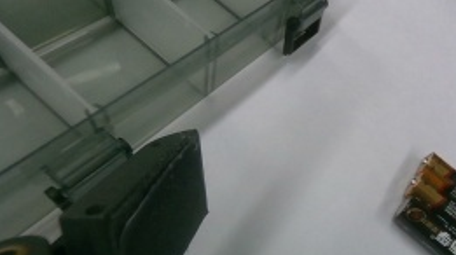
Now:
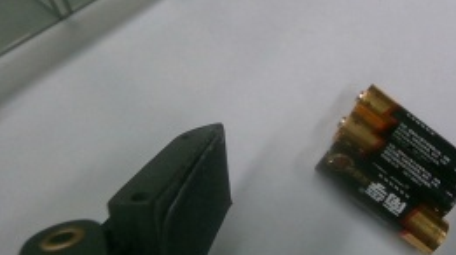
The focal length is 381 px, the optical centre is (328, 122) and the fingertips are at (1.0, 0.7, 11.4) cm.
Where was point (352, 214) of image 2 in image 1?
out of view
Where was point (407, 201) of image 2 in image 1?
out of view
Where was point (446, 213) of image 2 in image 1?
out of view
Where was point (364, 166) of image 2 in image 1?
[434, 218]
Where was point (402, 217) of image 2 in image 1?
out of view
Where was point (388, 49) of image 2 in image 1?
[441, 122]
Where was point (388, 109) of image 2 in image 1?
[447, 173]
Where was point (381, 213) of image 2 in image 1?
out of view
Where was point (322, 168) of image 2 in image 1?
[401, 219]
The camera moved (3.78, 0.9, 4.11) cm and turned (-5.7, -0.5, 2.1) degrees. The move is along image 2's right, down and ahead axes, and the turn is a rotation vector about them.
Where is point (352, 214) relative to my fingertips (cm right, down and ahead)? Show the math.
Same point in image 1: out of view, so can't triangulate
Estimated depth ≈ 13.9 cm
Right of the camera = (x - centre x) · depth / focal length = (352 - 328) · 13.9 / 381 = 0.9 cm
Down from the camera = (y - centre y) · depth / focal length = (214 - 122) · 13.9 / 381 = 3.4 cm
From the fingertips = (right, down, depth) - fingertips = (0.9, 3.4, 13.9) - (1.0, 0.7, 11.4) = (-0.1, 2.7, 2.5) cm
Would closing now pinch that exact spot? no
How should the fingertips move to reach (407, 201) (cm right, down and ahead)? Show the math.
Same point in image 1: out of view, so can't triangulate
Estimated depth ≈ 13.3 cm
Right of the camera = (x - centre x) · depth / focal length = (407 - 328) · 13.3 / 381 = 2.8 cm
Down from the camera = (y - centre y) · depth / focal length = (201 - 122) · 13.3 / 381 = 2.8 cm
From the fingertips = (right, down, depth) - fingertips = (2.8, 2.8, 13.3) - (1.0, 0.7, 11.4) = (1.8, 2.1, 1.9) cm
Would closing now pinch that exact spot? no
